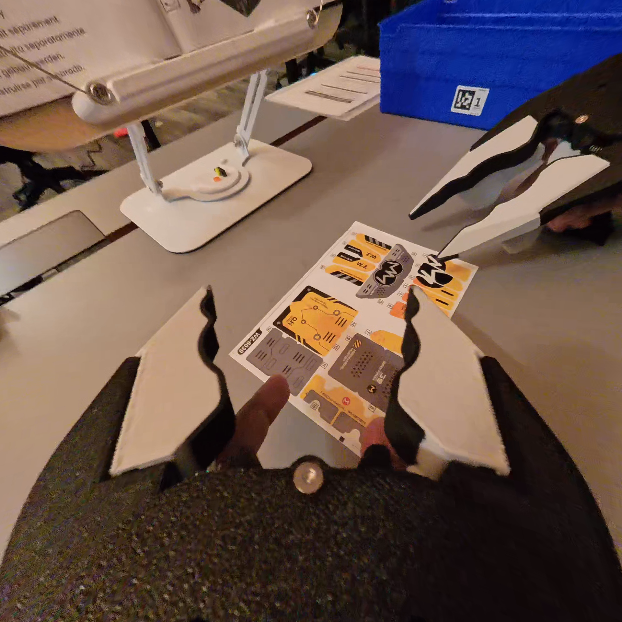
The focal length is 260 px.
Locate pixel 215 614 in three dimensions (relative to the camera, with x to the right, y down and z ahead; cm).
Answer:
(-1.3, 4.3, 3.7)

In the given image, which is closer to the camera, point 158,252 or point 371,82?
point 158,252

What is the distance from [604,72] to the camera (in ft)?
0.552

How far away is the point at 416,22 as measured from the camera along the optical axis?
40.6 centimetres

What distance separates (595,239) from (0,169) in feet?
11.735

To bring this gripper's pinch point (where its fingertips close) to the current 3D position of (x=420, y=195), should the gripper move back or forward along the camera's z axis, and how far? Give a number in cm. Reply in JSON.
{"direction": "forward", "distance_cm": 14.9}

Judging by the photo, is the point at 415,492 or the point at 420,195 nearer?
the point at 415,492

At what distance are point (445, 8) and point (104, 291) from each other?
0.673 m

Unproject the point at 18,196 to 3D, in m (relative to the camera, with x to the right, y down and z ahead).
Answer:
(-1.829, -0.719, 1.634)

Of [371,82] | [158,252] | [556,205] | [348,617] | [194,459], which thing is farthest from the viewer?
[371,82]

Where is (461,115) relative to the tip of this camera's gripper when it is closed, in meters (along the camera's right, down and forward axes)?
(0.215, -0.266, 0.221)

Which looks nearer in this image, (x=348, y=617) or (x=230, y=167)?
(x=348, y=617)

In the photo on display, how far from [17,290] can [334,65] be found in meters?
0.722

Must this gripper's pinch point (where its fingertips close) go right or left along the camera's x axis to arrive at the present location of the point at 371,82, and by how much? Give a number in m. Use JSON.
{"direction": "right", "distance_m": 0.120}

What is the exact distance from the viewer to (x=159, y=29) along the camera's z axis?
0.177m

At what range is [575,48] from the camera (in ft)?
0.893

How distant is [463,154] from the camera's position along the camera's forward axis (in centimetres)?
34.2

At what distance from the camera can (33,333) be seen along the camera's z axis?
0.788 ft

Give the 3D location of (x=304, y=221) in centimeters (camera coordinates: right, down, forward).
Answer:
(-0.8, -10.1, 29.5)

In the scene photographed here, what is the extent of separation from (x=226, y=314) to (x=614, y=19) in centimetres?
63.9

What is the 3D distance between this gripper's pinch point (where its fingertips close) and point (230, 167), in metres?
0.293

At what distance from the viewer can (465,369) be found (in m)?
0.082

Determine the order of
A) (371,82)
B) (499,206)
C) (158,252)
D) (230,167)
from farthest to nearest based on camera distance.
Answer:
(371,82) → (230,167) → (158,252) → (499,206)

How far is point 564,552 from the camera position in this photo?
46 millimetres

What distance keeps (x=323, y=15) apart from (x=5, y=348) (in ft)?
1.395

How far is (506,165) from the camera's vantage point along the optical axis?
20.6 cm

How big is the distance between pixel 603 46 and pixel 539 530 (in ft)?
1.476
